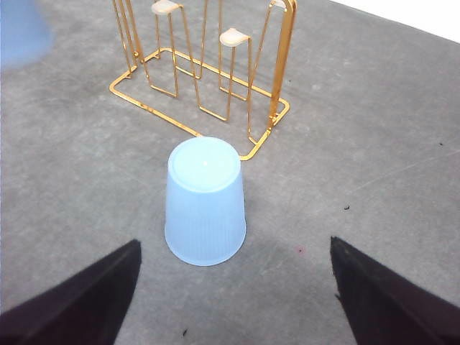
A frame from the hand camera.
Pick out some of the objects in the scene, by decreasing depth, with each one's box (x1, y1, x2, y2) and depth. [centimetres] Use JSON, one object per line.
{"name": "gold wire cup rack", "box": [109, 0, 297, 160], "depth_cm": 47.7}
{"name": "light blue plastic cup", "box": [165, 137, 246, 266], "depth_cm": 26.1}

